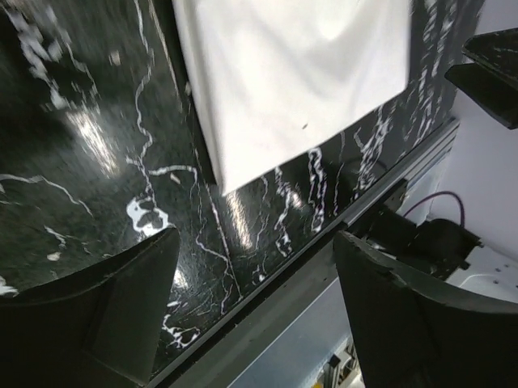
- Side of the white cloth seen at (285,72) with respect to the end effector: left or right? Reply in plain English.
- To center on the white cloth seen at (285,72), the arm must translate right.
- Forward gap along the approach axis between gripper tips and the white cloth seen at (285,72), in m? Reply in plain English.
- Along where the gripper points, the separation between its tips and the white cloth seen at (285,72) is 0.126 m.
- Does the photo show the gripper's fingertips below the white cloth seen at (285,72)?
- Yes.
